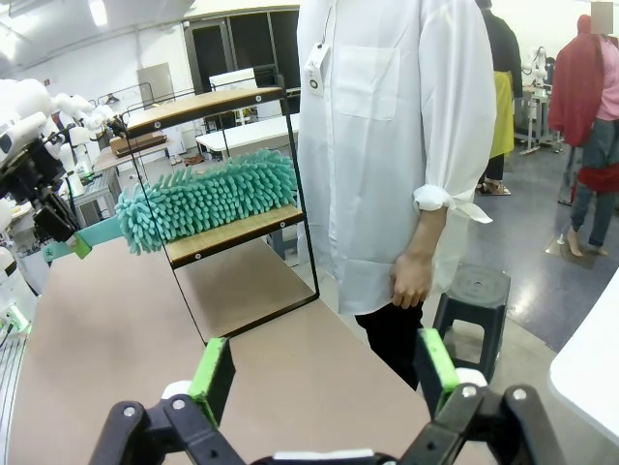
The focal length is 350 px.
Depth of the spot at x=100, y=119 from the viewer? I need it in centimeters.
218.7 centimetres.
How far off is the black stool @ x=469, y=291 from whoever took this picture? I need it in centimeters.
119.3 centimetres.
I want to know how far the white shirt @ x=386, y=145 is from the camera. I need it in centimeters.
59.9 centimetres.
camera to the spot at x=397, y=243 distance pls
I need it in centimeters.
68.4 centimetres.
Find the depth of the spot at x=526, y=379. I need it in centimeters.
114.6 centimetres.
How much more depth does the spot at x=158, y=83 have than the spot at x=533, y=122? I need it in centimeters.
176.2 centimetres.
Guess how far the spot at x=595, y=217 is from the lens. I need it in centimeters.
164.0 centimetres.
